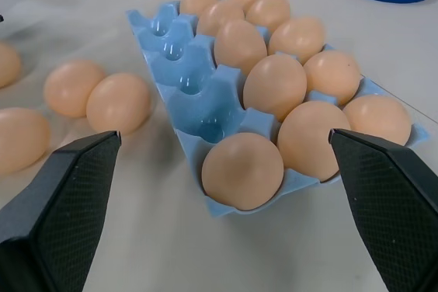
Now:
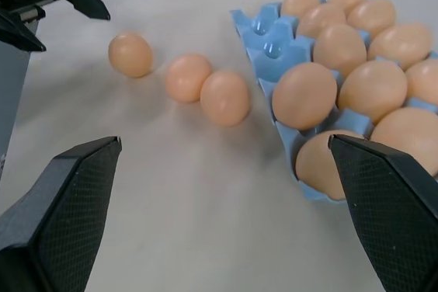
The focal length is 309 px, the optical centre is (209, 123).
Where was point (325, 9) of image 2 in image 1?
[222, 6]
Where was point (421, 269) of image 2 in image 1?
on the gripper
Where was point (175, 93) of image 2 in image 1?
[59, 107]
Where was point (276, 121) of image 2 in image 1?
[175, 129]
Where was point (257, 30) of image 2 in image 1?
[156, 31]
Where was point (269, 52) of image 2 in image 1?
[170, 53]
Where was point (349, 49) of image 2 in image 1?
[249, 45]
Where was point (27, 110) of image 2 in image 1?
out of view
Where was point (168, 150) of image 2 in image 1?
hidden
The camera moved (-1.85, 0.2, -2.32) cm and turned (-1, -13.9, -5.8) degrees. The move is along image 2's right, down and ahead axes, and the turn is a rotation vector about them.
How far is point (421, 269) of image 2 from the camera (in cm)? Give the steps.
Same point in image 1: it moves with the camera, so can't triangulate
Depth by eye ≈ 6.2 cm
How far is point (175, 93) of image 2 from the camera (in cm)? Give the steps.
Same point in image 1: (59, 107)
Lens distortion: small
With the camera's turn undone = (59, 107) rotated by (1, 13.9, 5.8) degrees = (145, 93)
Parallax in x = 145 − 175 = -30 px
Pixels from centre = 145 − 209 = -64 px
Depth = (focal length × move right − pixels from centre × move ahead) / parallax = (309 × (-1.85) − (-64) × (-2.32)) / (-30) = (-571.65 − 148.48) / (-30) = -720.13 / (-30) = 24.0 cm
